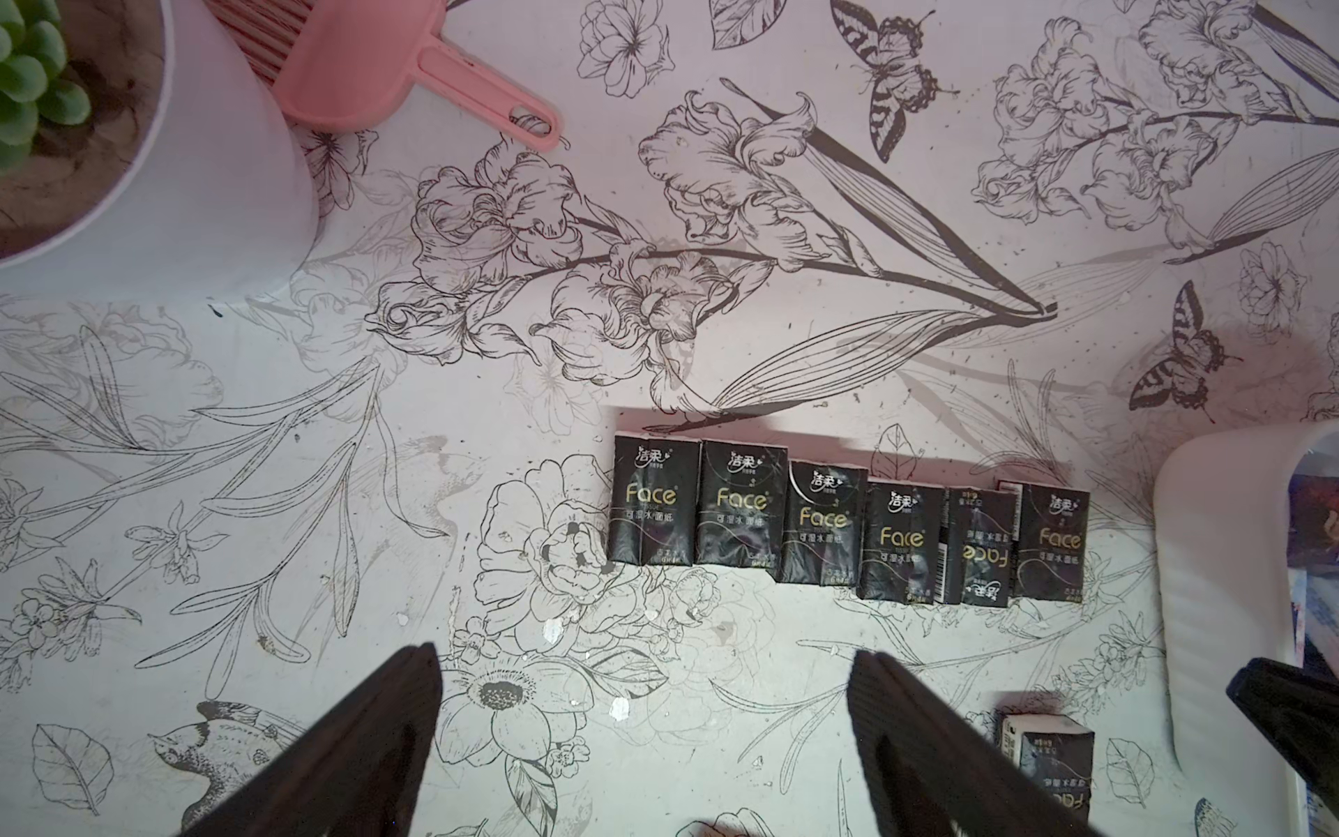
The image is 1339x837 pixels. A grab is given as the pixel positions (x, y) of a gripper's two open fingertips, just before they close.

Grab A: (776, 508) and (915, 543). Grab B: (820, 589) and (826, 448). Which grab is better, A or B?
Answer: B

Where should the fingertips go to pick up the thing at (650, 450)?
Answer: [[837, 607], [857, 446]]

